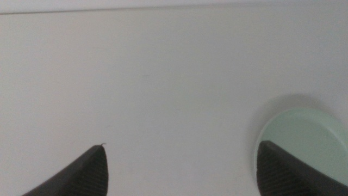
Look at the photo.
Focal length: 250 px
The green bowl at (302, 144) is located 0.367 meters from the end effector's fingertips.
